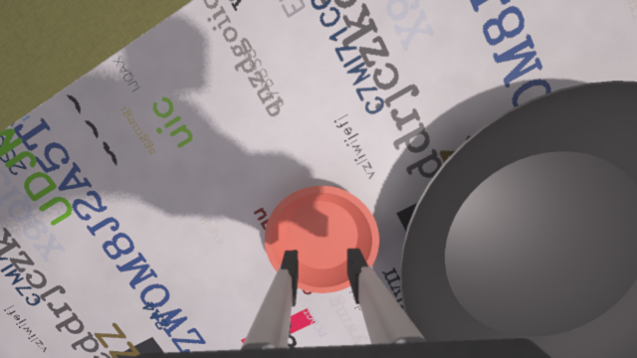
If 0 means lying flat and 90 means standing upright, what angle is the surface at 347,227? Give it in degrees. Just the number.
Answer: 0
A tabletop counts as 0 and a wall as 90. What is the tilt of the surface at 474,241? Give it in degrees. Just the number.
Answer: 0
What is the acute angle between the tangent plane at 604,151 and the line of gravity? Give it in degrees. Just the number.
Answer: 64
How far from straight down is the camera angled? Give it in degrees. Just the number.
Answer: 10
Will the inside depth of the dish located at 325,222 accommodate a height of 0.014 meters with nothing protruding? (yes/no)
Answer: no
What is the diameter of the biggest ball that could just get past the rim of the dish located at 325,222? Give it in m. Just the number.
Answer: 0.070
